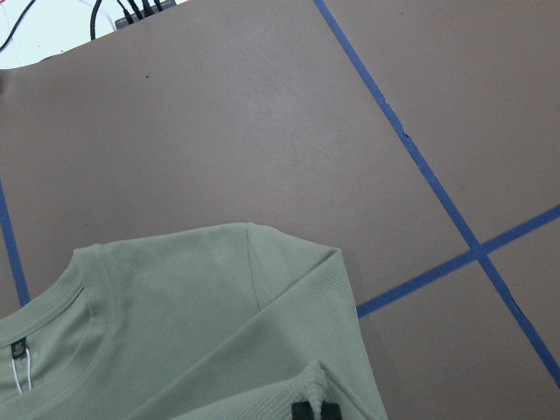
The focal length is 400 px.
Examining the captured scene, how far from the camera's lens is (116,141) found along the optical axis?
1.405 ft

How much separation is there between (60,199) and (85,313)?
4.78 inches

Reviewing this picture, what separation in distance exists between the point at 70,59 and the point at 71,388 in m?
0.35

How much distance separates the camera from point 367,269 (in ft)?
1.21

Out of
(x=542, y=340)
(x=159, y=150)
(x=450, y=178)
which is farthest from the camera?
(x=159, y=150)

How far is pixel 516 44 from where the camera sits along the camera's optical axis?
17.11 inches

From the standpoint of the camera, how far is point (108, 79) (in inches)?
17.88

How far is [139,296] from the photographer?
0.37 metres

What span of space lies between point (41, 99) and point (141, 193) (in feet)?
0.57

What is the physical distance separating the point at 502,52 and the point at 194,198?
36.1cm

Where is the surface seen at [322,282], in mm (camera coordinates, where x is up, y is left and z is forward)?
(-64, -36, 350)

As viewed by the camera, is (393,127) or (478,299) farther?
(393,127)

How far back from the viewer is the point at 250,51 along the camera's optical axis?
455mm

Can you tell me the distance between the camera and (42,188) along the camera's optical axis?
415 mm

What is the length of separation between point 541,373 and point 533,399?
2.2 centimetres

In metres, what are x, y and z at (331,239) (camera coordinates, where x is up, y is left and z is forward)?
(-0.029, -0.047, 0.379)

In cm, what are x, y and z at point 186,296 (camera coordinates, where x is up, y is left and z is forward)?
(-7.9, 8.6, 36.7)

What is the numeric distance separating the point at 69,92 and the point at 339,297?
36.9 centimetres

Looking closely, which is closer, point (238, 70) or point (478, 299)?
point (478, 299)

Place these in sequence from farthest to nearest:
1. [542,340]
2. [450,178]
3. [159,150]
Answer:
[159,150], [450,178], [542,340]

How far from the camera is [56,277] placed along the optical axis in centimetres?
38.3

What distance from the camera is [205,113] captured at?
432 millimetres
